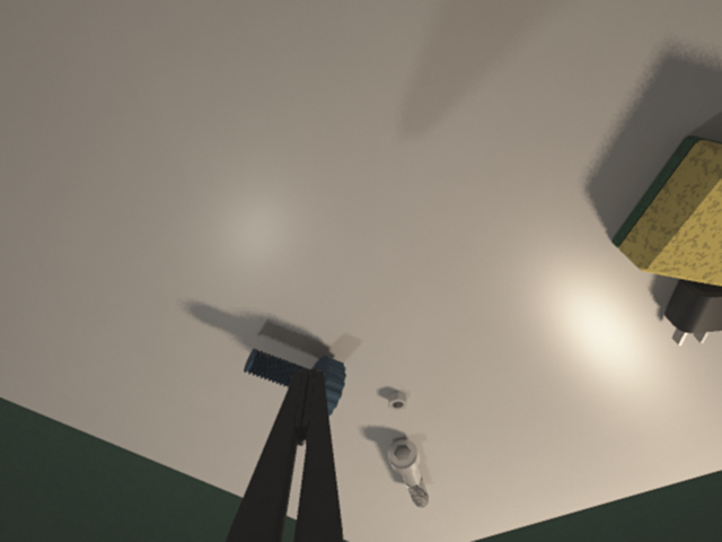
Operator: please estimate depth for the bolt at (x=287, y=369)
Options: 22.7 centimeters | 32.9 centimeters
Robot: 22.7 centimeters
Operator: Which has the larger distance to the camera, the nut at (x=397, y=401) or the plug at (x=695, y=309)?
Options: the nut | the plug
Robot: the nut
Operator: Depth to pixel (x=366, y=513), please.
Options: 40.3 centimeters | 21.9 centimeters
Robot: 40.3 centimeters
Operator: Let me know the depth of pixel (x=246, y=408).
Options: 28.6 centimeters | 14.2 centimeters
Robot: 28.6 centimeters
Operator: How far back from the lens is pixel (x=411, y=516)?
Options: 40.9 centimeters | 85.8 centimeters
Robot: 40.9 centimeters
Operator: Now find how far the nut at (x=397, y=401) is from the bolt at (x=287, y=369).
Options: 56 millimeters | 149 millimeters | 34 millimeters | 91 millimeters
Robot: 91 millimeters
